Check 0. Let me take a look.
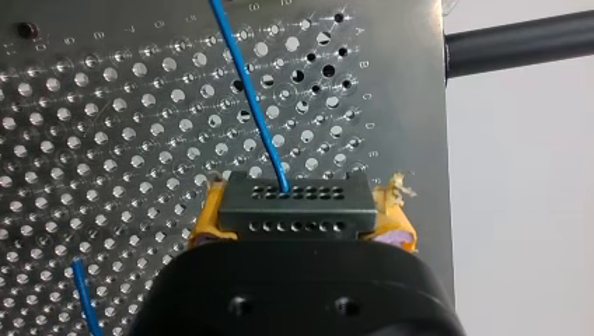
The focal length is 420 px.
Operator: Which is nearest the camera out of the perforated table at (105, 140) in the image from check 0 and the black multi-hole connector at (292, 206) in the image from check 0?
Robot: Out of the perforated table at (105, 140) in the image from check 0 and the black multi-hole connector at (292, 206) in the image from check 0, closest to the camera is the black multi-hole connector.
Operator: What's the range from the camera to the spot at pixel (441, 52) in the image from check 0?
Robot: The distance between the lens and the spot at pixel (441, 52) in the image from check 0 is 28.2 cm.
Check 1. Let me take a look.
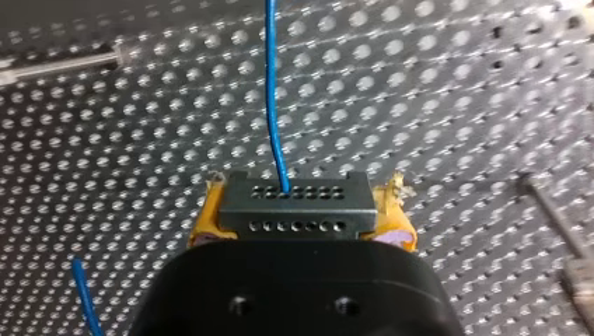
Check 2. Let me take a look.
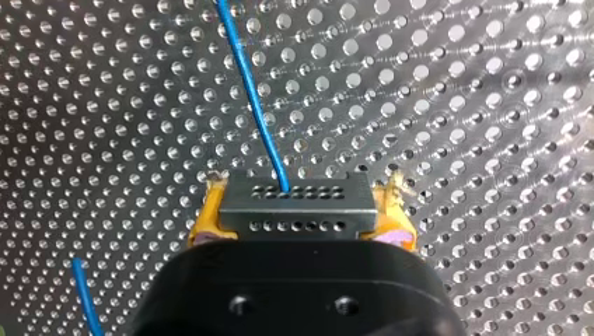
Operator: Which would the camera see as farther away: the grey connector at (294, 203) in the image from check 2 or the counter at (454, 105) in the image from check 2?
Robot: Comparing the grey connector at (294, 203) in the image from check 2 with the counter at (454, 105) in the image from check 2, the object at greater depth is the counter.
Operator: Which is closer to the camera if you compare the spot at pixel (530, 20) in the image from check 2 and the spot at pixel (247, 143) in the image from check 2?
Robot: Between the spot at pixel (530, 20) in the image from check 2 and the spot at pixel (247, 143) in the image from check 2, the one closer to the camera is the spot at pixel (530, 20) in the image from check 2.
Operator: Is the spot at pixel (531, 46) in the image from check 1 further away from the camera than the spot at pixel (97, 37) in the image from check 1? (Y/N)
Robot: N
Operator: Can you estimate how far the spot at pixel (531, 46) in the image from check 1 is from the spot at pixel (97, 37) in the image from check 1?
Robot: In the real scene, the spot at pixel (97, 37) in the image from check 1 and the spot at pixel (531, 46) in the image from check 1 are separated by 29.1 cm, point to point.
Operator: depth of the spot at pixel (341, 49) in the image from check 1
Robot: Seen from the camera, the spot at pixel (341, 49) in the image from check 1 lies at a depth of 27.3 cm.
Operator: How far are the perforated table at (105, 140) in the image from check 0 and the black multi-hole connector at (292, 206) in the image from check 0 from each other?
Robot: As the crow flies, the perforated table at (105, 140) in the image from check 0 to the black multi-hole connector at (292, 206) in the image from check 0 is 22.6 cm.
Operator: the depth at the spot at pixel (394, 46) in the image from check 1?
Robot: The spot at pixel (394, 46) in the image from check 1 is at a depth of 26.4 cm.
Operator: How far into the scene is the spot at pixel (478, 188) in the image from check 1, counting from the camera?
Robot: The camera sees the spot at pixel (478, 188) in the image from check 1 at a depth of 28.9 cm.
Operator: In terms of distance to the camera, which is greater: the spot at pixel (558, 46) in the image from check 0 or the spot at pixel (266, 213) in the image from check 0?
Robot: Of the two, the spot at pixel (558, 46) in the image from check 0 and the spot at pixel (266, 213) in the image from check 0, the farther is the spot at pixel (558, 46) in the image from check 0.
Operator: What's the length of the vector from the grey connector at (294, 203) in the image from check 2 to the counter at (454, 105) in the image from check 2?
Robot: Measured in 3D, the distance from the grey connector at (294, 203) in the image from check 2 to the counter at (454, 105) in the image from check 2 is 17.5 cm.
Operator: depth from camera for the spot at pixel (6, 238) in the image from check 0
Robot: The camera is separated from the spot at pixel (6, 238) in the image from check 0 by 32.2 cm.
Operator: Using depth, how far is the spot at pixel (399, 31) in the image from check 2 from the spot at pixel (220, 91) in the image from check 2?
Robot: Taking depth into account, the spot at pixel (399, 31) in the image from check 2 and the spot at pixel (220, 91) in the image from check 2 are 12.4 cm apart.
